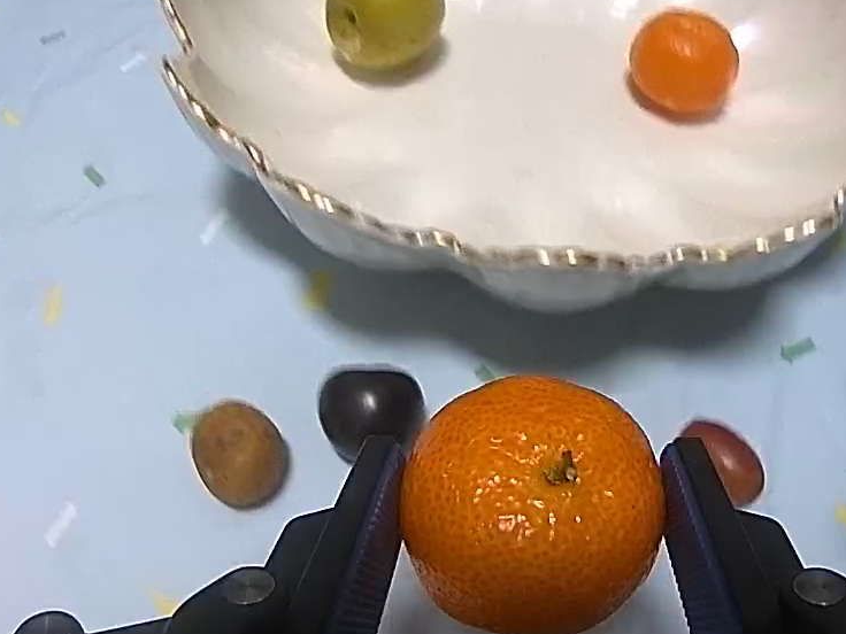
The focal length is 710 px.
Depth comparison between the small orange seen at (684, 63) and the mandarin seen at (531, 505): which is farther? Answer in a sentence. Of the pair the small orange seen at (684, 63) and the mandarin seen at (531, 505), the one farther out is the small orange.
check: width of the small orange seen at (684, 63) < 2 centimeters? No.
I'd like the distance from the camera to the green fruit seen at (384, 12). A rough figure will do. Answer in a sentence. The estimated depth of the green fruit seen at (384, 12) from the camera is 25 centimeters.
